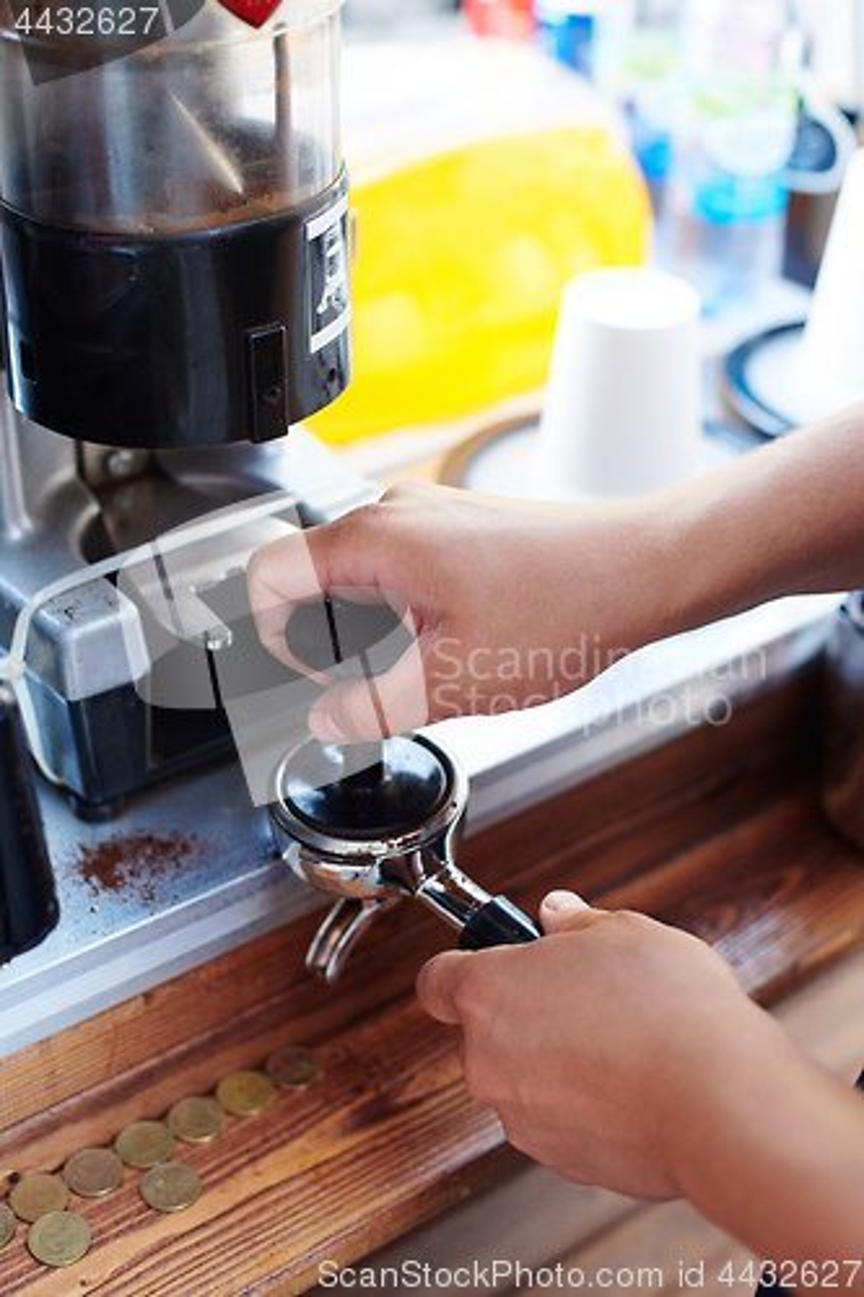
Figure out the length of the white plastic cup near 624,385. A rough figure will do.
95 millimeters
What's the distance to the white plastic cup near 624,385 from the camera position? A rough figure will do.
880 millimeters
